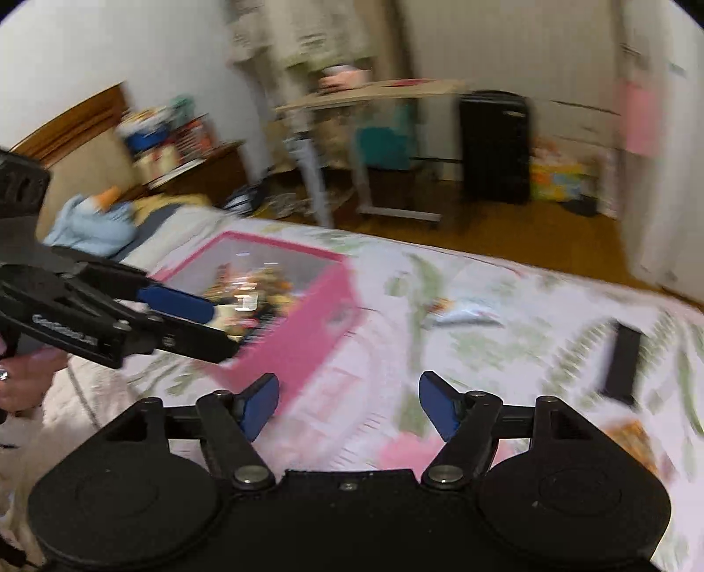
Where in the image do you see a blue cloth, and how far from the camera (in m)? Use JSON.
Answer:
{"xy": [93, 225], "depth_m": 0.846}

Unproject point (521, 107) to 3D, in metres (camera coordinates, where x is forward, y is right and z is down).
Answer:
(1.048, 0.744, -0.838)

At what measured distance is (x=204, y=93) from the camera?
4.634 feet

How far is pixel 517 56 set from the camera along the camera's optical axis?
1.028m

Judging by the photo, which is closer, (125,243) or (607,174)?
(125,243)

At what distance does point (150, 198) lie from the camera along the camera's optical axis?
1.159 meters

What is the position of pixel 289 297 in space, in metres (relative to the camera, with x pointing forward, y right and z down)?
(0.427, -0.072, -0.011)

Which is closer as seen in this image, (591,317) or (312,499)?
(312,499)

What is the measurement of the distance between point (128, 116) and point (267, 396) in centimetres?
163.8

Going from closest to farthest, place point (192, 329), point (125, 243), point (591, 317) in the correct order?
point (192, 329) → point (591, 317) → point (125, 243)

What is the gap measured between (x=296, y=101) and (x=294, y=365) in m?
1.020

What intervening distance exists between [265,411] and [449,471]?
0.079 m

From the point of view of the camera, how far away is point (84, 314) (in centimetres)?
11.3

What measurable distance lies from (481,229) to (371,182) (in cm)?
57.6

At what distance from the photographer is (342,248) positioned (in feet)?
2.050

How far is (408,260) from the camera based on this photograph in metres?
0.556

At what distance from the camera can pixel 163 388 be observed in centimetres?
45.5

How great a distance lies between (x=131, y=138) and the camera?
106.7cm
